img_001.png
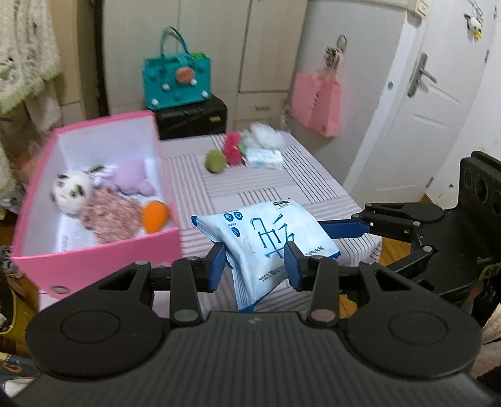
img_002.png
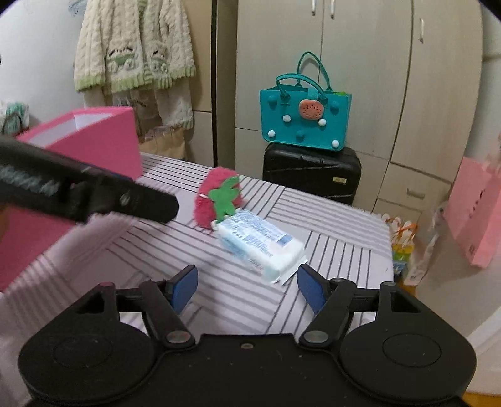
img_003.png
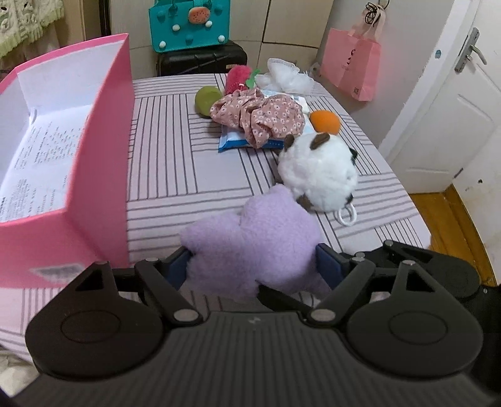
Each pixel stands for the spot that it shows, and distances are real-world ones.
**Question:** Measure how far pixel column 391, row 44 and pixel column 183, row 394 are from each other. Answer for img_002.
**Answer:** 1.006 m

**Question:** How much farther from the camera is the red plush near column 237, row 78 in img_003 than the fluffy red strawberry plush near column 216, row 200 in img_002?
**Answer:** 0.070 m

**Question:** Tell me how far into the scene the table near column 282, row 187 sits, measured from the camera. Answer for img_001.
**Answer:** 0.454 m

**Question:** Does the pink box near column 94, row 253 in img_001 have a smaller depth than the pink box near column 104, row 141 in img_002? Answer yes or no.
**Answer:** yes

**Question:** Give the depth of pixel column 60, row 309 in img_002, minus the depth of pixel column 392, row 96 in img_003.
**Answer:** -0.576 m

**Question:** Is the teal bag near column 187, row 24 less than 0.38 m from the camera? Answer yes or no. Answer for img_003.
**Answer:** no

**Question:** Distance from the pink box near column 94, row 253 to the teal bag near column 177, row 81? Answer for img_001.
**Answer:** 0.878 m

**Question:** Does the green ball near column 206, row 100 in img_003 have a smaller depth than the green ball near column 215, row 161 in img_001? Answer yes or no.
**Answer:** yes

